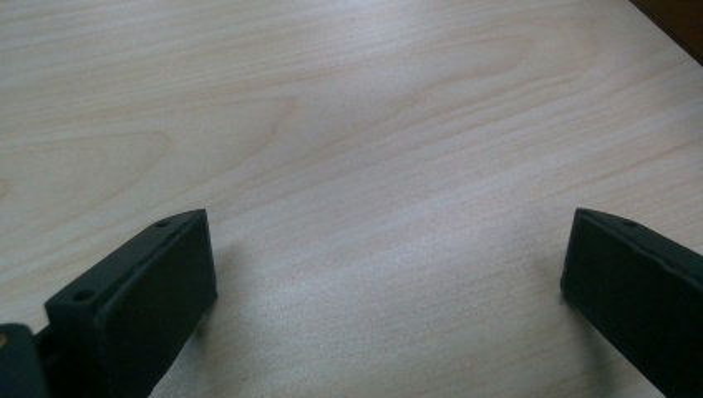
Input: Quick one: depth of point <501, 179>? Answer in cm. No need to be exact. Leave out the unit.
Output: 11
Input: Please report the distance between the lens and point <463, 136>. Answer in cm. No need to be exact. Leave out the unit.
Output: 12
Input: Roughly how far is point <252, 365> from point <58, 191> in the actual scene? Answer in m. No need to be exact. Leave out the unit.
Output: 0.08
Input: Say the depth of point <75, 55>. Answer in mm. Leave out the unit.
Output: 138
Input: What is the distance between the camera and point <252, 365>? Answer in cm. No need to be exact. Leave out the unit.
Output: 9
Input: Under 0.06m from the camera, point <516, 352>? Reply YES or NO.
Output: NO
